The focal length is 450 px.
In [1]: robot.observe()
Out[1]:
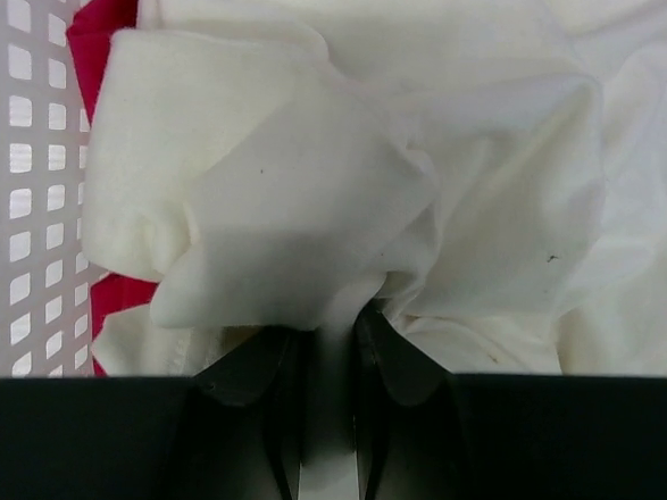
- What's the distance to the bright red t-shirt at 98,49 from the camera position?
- 0.126m.
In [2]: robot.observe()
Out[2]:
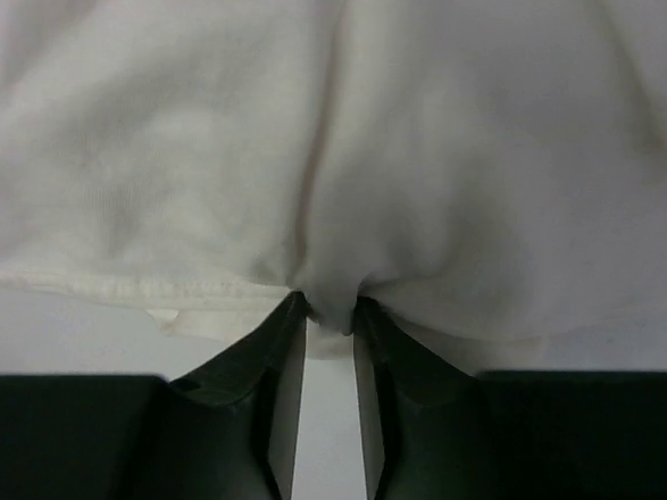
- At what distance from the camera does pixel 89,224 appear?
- 0.145m.
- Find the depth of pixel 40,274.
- 0.162m.
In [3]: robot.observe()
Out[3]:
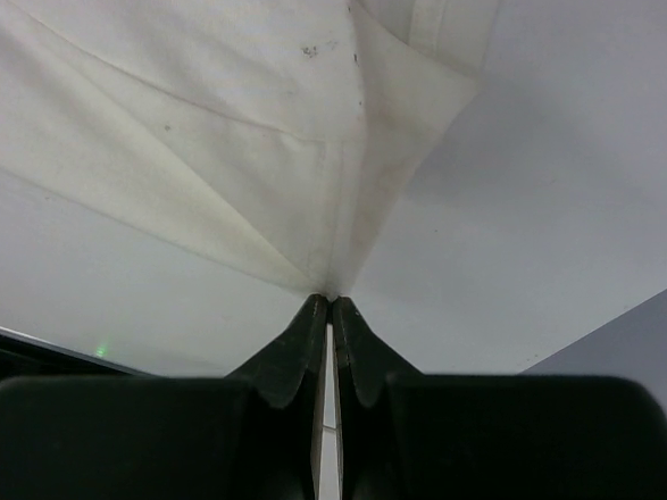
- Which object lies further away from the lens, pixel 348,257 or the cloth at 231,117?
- Pixel 348,257.
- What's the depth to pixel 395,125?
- 0.183m.
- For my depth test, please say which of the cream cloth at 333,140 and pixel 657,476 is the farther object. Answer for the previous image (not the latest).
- The cream cloth at 333,140.
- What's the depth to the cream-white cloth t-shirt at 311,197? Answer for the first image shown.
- 0.112m.
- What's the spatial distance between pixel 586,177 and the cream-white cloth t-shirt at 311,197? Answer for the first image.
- 0.112m.
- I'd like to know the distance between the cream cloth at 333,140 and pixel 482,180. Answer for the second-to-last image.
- 0.037m.
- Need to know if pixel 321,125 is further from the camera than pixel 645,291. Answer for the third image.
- Nope.
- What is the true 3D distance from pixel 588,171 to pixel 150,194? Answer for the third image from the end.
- 0.150m.
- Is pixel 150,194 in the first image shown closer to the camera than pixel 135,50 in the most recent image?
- Yep.
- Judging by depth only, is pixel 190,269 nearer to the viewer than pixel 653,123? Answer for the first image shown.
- Yep.
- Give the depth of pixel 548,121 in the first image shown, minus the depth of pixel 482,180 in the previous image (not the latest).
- 0.050m.
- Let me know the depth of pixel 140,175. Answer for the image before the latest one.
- 0.131m.
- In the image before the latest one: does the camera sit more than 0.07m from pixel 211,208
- Yep.
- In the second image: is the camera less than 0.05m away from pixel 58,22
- Nope.
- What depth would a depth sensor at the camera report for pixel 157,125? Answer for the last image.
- 0.181m.
